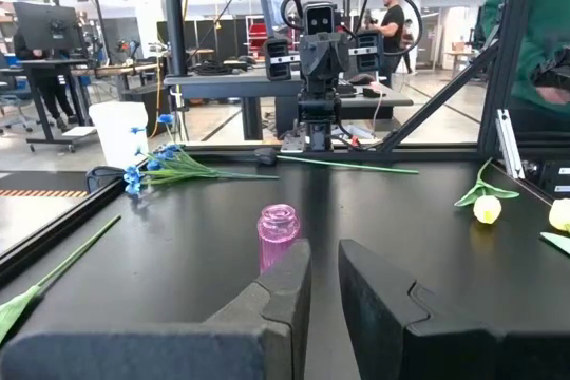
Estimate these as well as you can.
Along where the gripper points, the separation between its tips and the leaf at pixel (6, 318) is 0.156 meters.
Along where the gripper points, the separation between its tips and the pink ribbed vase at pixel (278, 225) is 0.230 meters.
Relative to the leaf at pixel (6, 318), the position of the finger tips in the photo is higher.
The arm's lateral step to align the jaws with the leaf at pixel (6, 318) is 0.276 meters to the left.
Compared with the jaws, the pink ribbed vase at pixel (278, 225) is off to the left.
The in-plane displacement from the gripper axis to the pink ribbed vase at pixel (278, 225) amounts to 0.028 meters to the left and 0.099 meters down.
